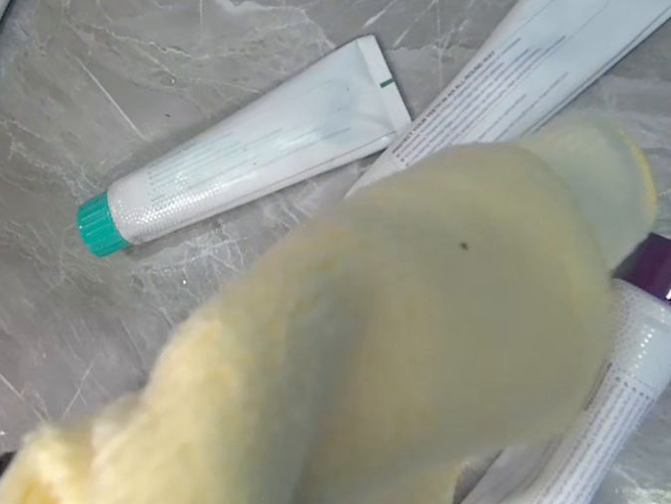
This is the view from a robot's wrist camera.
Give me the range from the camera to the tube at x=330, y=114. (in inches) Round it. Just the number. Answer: 12
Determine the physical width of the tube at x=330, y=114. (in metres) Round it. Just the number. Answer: 0.04
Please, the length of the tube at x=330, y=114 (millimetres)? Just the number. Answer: 159
